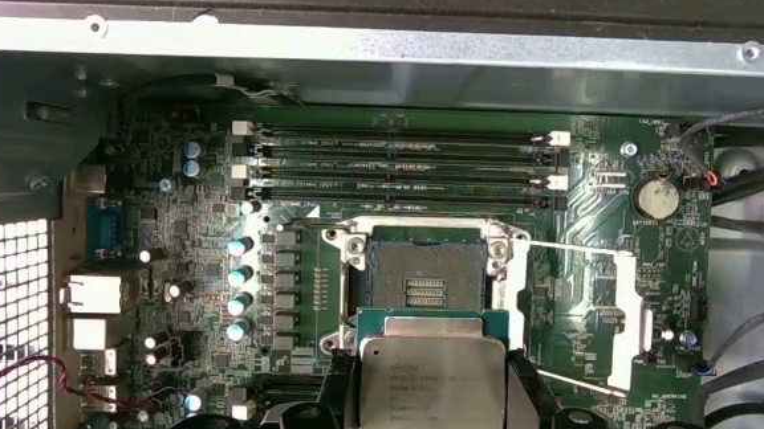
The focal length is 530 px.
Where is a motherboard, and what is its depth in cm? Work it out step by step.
Location: (275, 221)
Edges: (138, 269), (705, 272)
Size in the image = sqrt((705 - 138)**2 + (272 - 269)**2) = 567 px
Actual size ~ 28.5 cm
Depth = focal length * actual size / size in the image = 530 * 28.5 / 567 = 26.6 cm
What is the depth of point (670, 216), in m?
0.26
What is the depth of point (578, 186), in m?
0.26
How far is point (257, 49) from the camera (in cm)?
11.0
